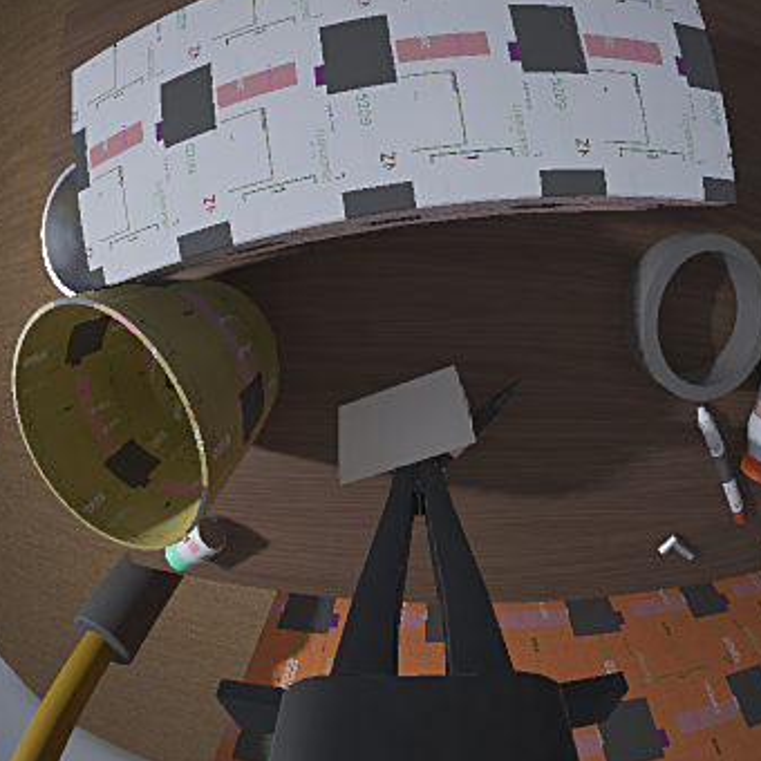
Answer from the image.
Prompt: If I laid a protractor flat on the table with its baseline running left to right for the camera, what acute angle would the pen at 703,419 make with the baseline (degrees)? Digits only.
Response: 48

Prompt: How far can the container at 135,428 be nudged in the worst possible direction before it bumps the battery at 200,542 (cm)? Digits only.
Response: 6.3

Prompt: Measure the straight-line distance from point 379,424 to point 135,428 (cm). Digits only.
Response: 14.9

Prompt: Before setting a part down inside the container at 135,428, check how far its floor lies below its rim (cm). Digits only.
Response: 10.0

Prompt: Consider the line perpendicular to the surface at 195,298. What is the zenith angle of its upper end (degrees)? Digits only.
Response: 86

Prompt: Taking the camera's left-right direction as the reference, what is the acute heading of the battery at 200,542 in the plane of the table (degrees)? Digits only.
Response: 38

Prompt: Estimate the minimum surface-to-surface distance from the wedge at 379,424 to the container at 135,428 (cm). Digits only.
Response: 3.7

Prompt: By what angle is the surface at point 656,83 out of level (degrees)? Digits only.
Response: 0

